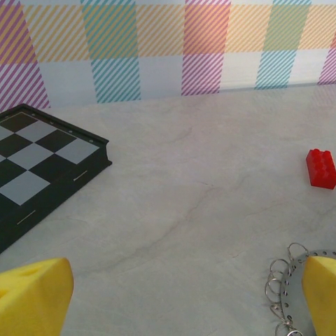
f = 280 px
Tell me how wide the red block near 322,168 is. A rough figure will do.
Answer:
36mm
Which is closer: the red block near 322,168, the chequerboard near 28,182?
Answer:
the chequerboard
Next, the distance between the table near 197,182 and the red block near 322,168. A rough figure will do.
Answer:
181mm
